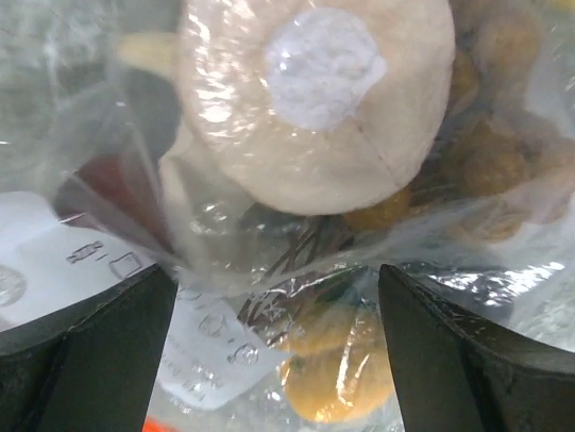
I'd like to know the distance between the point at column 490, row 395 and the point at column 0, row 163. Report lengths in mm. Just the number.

204

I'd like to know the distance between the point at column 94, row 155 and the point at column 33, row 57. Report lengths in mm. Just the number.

45

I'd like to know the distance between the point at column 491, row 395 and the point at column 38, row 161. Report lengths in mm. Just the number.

195

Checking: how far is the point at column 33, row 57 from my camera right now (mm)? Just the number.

170

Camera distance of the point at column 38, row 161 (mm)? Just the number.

185

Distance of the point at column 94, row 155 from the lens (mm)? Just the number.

189

